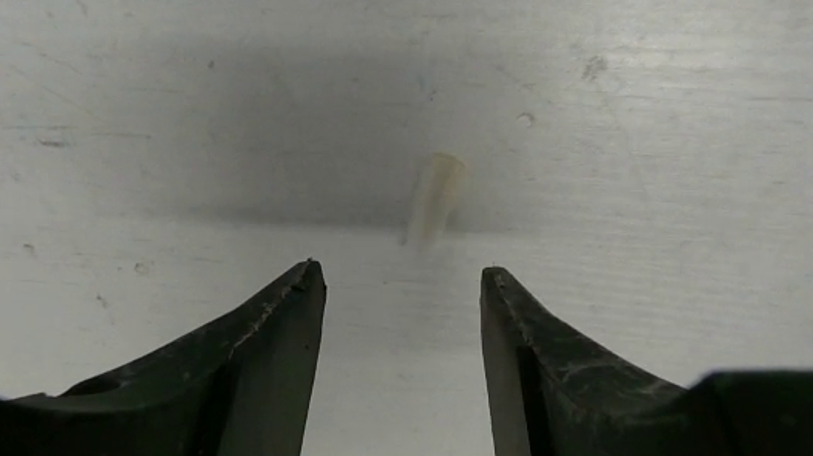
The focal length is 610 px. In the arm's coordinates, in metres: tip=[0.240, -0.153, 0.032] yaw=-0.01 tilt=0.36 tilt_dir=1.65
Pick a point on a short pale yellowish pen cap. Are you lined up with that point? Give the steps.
Short pale yellowish pen cap: pixel (435, 198)
Going straight down, the gripper lands at: (406, 225)
Gap right in the image ≈ 0.008 m
Gap up in the image ≈ 0.009 m
Image right, in the arm's axes = (cos(yaw), sin(yaw)) = (cos(-0.01), sin(-0.01)) = (1.000, -0.010)
Image up, in the arm's axes = (-sin(yaw), cos(yaw)) = (0.010, 1.000)
Move = gap right × image right + gap up × image up = 0.008 × (1.000, -0.010) + 0.009 × (0.010, 1.000) = (0.008, 0.009) m
Target = tip + move = (0.240, -0.153) + (0.008, 0.009) = (0.248, -0.144) m
Length of the move = √(0.008² + 0.009²) = 0.012 m
Lined up (within 0.02 m)? 0.012 < 0.02, so yes
